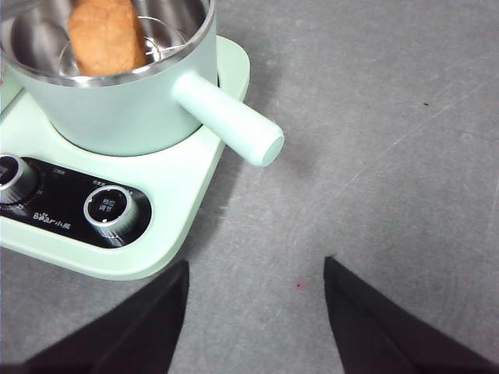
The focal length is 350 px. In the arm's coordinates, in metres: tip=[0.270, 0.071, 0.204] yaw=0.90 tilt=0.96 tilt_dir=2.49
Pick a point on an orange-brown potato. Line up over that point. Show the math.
Orange-brown potato: pixel (105, 34)
Where the gripper would land: (259, 355)
Offset right in the picture: about -0.106 m
Offset up in the picture: about 0.179 m
Picture right, in the arm's axes = (cos(yaw), sin(yaw)) = (cos(0.90), sin(0.90)) = (0.622, 0.783)
Picture up, in the arm's axes = (-sin(yaw), cos(yaw)) = (-0.783, 0.622)
Move = offset right * picture right + offset up * picture up = -0.106 * (0.622, 0.783) + 0.179 * (-0.783, 0.622) = (-0.206, 0.028) m
Goal = tip + move = (0.270, 0.071) + (-0.206, 0.028) = (0.064, 0.099) m
Distance to move = sqrt((-0.206)^2 + 0.028^2) = 0.208 m
Lined up before moving (within 0.02 m)? 0.208 >= 0.02, so no
